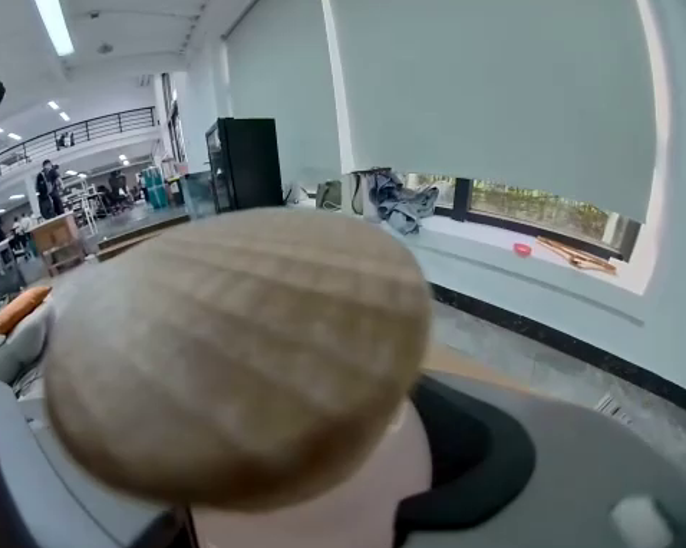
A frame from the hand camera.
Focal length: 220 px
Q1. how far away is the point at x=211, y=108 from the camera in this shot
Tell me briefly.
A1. 2078 mm from the camera.

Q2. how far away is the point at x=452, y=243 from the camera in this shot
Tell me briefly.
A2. 1008 mm from the camera.

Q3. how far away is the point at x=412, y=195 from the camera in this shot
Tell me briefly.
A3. 1140 mm from the camera.

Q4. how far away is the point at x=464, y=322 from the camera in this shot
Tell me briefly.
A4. 1052 mm from the camera.

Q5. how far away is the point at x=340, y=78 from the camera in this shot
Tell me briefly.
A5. 1200 mm from the camera.

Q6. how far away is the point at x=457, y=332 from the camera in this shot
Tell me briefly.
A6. 1000 mm from the camera.

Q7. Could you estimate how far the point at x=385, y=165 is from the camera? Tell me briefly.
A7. 1330 mm or so.

